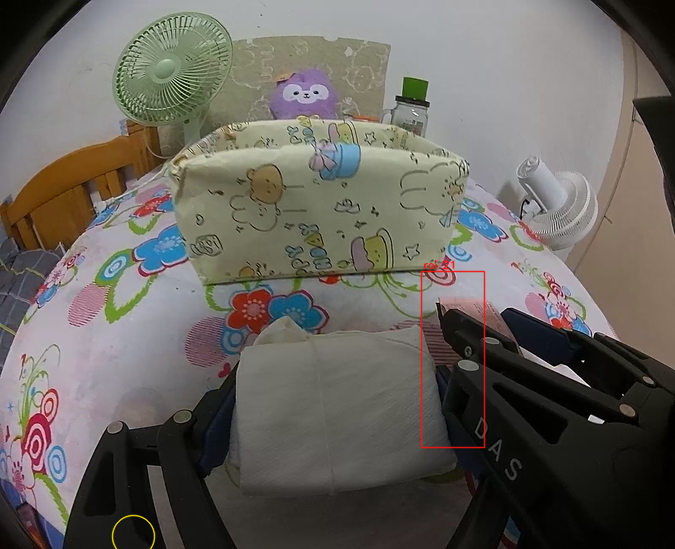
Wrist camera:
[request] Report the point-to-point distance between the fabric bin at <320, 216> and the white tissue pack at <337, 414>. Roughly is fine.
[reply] ~4 inches.
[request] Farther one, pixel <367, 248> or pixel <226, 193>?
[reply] Pixel <367, 248>.
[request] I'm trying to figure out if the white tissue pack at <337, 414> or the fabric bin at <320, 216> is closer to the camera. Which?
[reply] The white tissue pack.
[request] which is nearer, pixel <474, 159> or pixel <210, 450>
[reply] Pixel <210, 450>.
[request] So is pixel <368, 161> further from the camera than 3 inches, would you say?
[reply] Yes.
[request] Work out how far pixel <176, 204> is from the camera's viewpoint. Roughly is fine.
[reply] ~5 inches.
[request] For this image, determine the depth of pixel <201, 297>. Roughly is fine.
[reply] ~7 inches.
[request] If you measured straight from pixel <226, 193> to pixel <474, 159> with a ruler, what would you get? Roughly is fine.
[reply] ~30 inches.
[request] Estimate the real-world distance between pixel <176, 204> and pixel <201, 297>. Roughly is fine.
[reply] ~3 inches.
